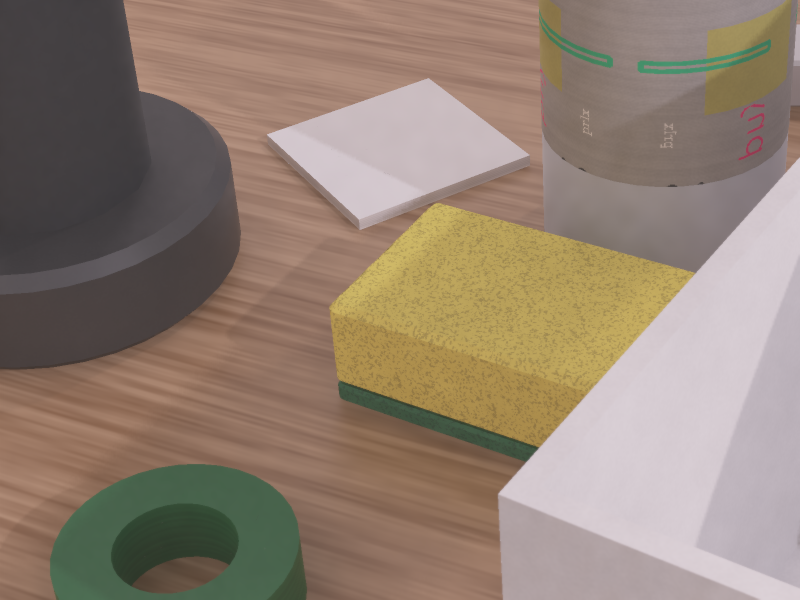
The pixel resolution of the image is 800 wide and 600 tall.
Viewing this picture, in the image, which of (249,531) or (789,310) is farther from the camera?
(249,531)

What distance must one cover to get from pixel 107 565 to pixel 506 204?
0.212 meters

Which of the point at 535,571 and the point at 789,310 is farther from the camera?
the point at 789,310

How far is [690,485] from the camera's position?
1.202ft

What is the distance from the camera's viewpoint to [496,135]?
2.032 ft

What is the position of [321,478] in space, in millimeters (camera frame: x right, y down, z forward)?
(-22, 49, 487)

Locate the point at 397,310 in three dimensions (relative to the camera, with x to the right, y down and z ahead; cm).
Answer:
(-0.1, 0.3, 48.9)

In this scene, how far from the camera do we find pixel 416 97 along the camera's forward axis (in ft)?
2.115

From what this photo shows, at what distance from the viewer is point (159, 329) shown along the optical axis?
1.770ft

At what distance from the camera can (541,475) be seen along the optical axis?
30.4cm

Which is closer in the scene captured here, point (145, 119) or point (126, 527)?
point (126, 527)

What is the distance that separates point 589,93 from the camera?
0.512m

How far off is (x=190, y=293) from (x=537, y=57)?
0.195 metres

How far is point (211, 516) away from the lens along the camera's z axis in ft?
1.490

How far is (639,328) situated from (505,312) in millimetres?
37

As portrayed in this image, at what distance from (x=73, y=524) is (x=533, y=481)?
184 millimetres

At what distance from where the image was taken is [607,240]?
0.538 m
